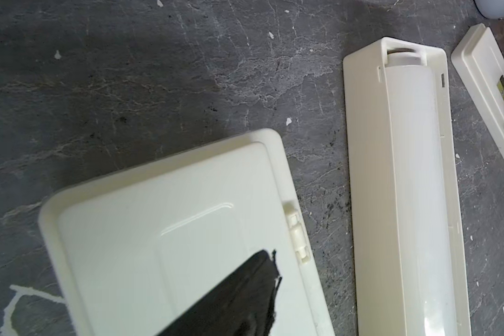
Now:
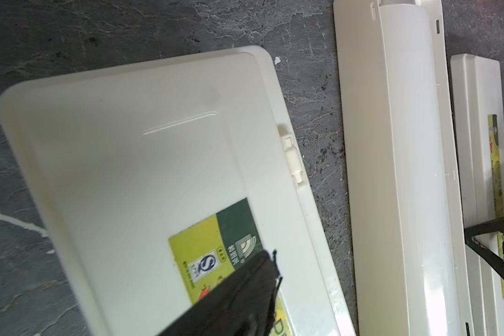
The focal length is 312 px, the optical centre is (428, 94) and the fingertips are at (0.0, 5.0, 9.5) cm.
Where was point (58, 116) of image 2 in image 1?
[92, 226]
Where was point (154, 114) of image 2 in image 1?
[173, 213]
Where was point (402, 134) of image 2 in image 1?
[406, 194]
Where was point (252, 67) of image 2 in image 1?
[263, 155]
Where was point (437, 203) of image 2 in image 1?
[441, 260]
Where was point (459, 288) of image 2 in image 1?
out of view
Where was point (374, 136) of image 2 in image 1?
[379, 194]
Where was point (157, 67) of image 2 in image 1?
[178, 168]
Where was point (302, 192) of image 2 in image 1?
[305, 266]
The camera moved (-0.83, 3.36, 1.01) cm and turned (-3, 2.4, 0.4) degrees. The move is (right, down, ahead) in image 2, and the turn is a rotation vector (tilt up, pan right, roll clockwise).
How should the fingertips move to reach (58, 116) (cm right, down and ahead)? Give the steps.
Same point in image 1: (92, 226)
Lens distortion: small
With the camera's turn undone = (92, 226) rotated by (3, -2.4, -0.4) degrees = (71, 215)
Parallax in y = 215 - 116 = 99 px
Pixels from centre = 215 - 94 = 121 px
Depth = (focal length × move down - pixels from centre × move ahead) / parallax = (312 × 3.36 - 121 × 1.01) / 99 = (1048.32 - 122.21) / 99 = 926.11 / 99 = 9.4 cm
Right of the camera = (x - centre x) × depth / focal length = (58 - 428) × 9.4 / 312 = -11.1 cm
Down from the camera = (y - centre y) × depth / focal length = (116 - 94) × 9.4 / 312 = 0.7 cm
From the fingertips = (right, down, depth) - fingertips = (-11.1, 0.7, 9.4) - (0.0, 5.0, 9.5) = (-11.1, -4.3, -0.1) cm
Would the fingertips close on that exact spot? no
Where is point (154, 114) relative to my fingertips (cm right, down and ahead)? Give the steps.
Same point in image 1: (173, 213)
Lens distortion: small
With the camera's turn undone = (173, 213) rotated by (3, -2.4, -0.4) degrees = (156, 200)
Parallax in y = 200 - 114 = 86 px
Pixels from centre = 200 - 94 = 106 px
Depth = (focal length × move down - pixels from centre × move ahead) / parallax = (312 × 3.36 - 106 × 1.01) / 86 = (1048.32 - 107.06) / 86 = 941.26 / 86 = 10.9 cm
Right of the camera = (x - centre x) × depth / focal length = (154 - 428) × 10.9 / 312 = -9.6 cm
Down from the camera = (y - centre y) × depth / focal length = (114 - 94) × 10.9 / 312 = 0.7 cm
From the fingertips = (right, down, depth) - fingertips = (-9.6, 0.7, 10.9) - (0.0, 5.0, 9.5) = (-9.6, -4.3, 1.4) cm
Would the fingertips close on that exact spot? no
